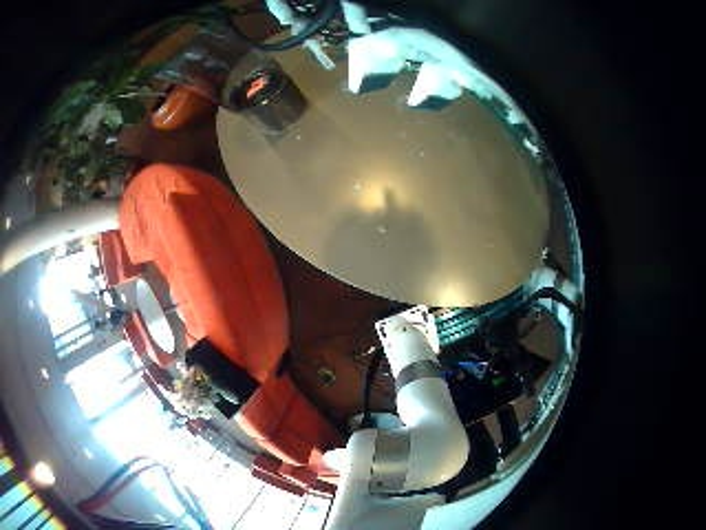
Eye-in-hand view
Camera distance of the surface at (x=268, y=199) in cm? -> 30.2
So how far away from us is the surface at (x=334, y=343) in this picture in cm? -> 117.5
Estimate the camera's range to the surface at (x=283, y=356). Measure in cm. -> 140.1
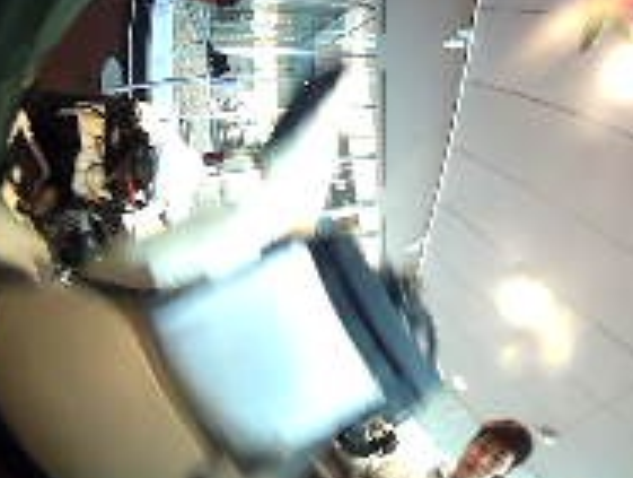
Camera distance of the surface at (x=451, y=347) in cm? -> 254.1
So how far away from us is the surface at (x=401, y=150) in this picture in cm? -> 247.8
Estimate the camera's range to the surface at (x=539, y=222). Measure in cm. -> 121.8
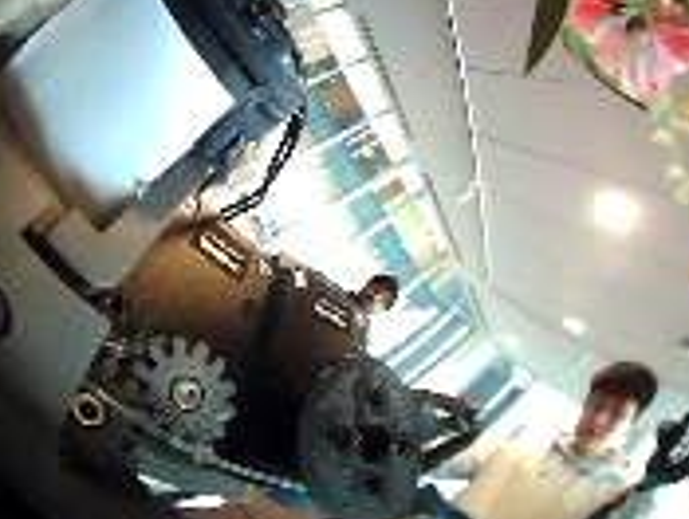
Camera distance of the surface at (x=561, y=308) in cm? -> 267.5
So how far away from us is the surface at (x=557, y=147) in this picture in cm? -> 147.2
Estimate the camera's range to the surface at (x=588, y=139). Measure in cm. -> 124.8
